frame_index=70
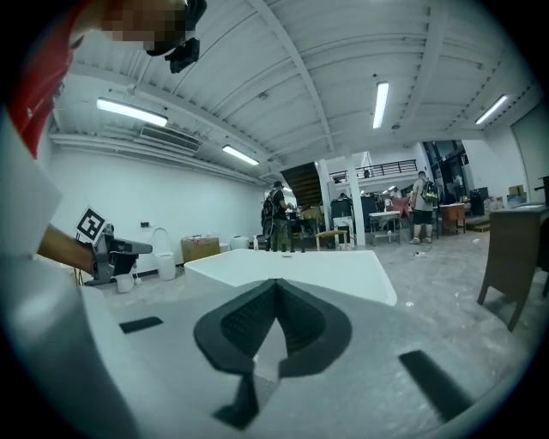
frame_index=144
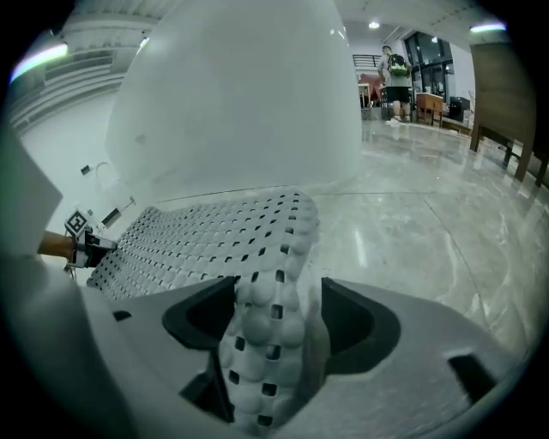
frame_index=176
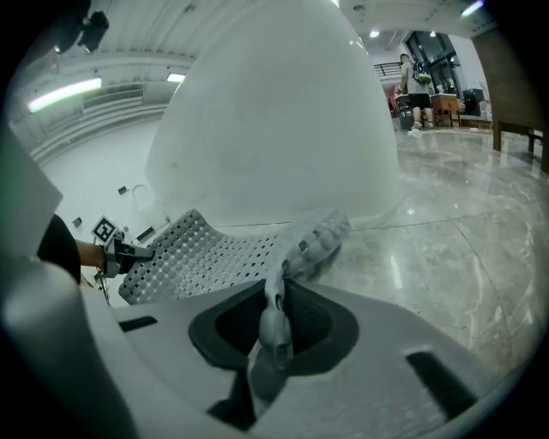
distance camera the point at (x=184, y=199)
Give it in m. 0.65 m
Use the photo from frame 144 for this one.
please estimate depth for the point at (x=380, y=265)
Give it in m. 0.11 m
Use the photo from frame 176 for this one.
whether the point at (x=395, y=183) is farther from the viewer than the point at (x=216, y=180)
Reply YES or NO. NO
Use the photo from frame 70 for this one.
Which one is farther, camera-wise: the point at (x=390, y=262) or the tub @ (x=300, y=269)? the point at (x=390, y=262)
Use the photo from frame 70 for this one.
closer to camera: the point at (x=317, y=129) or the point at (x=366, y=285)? the point at (x=366, y=285)
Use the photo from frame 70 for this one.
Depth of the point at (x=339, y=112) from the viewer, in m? 2.01 m
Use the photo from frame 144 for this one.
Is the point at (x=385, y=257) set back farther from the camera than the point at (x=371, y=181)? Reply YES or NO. NO
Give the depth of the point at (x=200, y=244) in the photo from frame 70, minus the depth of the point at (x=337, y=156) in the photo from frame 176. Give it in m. 2.16 m
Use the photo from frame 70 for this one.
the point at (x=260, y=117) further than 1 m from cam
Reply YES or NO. YES
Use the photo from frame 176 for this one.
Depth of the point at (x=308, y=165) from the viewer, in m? 0.28 m
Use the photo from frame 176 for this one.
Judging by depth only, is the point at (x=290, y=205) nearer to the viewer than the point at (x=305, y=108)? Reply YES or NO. NO
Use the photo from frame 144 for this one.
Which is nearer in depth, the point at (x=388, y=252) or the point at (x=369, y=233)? the point at (x=388, y=252)
